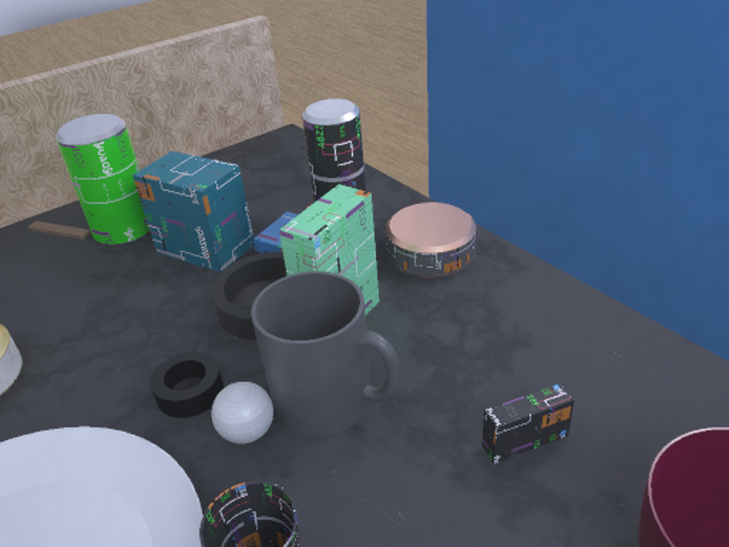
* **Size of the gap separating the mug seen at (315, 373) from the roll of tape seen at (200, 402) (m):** 0.042
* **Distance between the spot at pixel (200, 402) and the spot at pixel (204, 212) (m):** 0.188
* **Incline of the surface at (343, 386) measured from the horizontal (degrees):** 89
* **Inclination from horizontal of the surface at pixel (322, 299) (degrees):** 90
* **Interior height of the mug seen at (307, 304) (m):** 0.086
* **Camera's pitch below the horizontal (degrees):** 37
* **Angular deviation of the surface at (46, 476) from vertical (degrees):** 71
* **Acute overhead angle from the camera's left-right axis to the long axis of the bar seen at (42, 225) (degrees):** 20
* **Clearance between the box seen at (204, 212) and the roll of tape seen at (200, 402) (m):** 0.130
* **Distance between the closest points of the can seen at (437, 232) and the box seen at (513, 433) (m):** 0.181
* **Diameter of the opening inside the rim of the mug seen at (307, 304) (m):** 0.071
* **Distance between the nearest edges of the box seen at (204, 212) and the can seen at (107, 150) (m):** 0.032
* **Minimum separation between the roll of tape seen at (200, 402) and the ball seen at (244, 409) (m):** 0.019
